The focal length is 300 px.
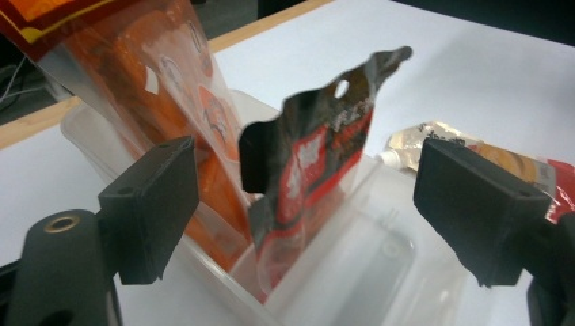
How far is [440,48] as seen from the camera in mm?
469

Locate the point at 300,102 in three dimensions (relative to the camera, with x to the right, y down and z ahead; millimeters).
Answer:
(4, -21, 102)

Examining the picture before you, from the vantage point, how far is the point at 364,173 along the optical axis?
0.717 ft

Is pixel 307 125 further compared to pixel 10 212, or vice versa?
pixel 10 212

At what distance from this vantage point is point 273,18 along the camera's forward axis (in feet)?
1.851

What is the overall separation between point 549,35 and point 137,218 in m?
0.757

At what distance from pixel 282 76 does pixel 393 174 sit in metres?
0.237

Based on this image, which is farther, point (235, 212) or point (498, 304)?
point (498, 304)

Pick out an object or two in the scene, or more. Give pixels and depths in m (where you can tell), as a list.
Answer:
- small dark packet [305,169]: 0.132 m
- clear tub [380,272]
- orange bag [149,82]: 0.110 m

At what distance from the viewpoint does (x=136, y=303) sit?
0.644 ft

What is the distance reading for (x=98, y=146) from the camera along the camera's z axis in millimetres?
200

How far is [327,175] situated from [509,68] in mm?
438

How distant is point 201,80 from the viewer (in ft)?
0.597

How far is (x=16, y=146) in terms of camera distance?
0.974 ft

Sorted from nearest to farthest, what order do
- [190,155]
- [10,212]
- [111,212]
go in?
[111,212] → [190,155] → [10,212]

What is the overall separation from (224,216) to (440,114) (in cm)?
29.9

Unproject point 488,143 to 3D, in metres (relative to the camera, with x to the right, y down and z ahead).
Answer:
(0.216, -0.021, 0.314)

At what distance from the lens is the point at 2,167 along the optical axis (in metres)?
0.276
